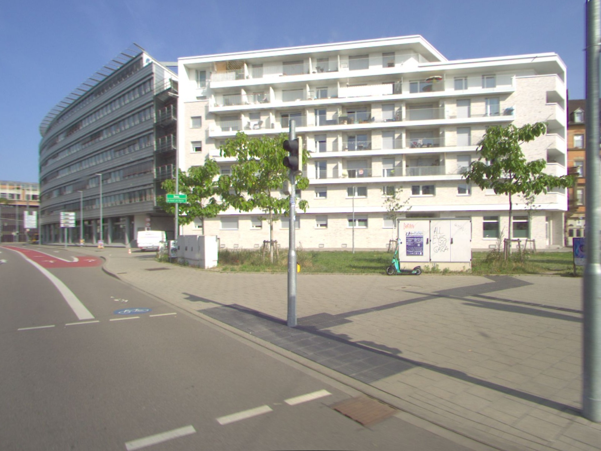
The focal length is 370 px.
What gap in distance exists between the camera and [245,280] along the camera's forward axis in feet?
39.0

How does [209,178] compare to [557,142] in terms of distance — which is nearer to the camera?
[209,178]

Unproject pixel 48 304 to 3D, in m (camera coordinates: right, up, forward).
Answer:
(-5.70, -1.72, 8.49)

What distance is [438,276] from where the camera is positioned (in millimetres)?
12180

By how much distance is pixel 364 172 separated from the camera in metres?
40.5

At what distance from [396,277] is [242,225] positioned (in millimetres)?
31872

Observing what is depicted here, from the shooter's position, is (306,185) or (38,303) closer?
(38,303)

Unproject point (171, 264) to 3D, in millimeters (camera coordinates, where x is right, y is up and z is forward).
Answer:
(-6462, -1860, 18714)

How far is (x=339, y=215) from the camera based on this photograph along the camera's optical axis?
40.3 metres

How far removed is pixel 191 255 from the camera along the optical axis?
1706cm

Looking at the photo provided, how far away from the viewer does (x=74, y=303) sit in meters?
8.76

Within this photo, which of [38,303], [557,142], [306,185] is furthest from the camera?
[557,142]

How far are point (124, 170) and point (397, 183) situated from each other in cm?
3687

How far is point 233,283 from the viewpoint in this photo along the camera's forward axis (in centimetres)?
1153

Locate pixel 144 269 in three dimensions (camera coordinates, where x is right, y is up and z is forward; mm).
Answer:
(-6909, -1878, 16554)

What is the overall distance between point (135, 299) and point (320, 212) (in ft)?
103

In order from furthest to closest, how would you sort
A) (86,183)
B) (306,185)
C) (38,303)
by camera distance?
(86,183)
(306,185)
(38,303)

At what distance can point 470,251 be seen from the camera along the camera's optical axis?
1277 cm

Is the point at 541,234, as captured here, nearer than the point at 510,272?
No

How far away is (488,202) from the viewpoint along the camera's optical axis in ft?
120

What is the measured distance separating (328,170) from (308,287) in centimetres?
3079

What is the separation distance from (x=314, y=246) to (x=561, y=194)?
2563 centimetres

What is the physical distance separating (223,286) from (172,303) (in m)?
2.15
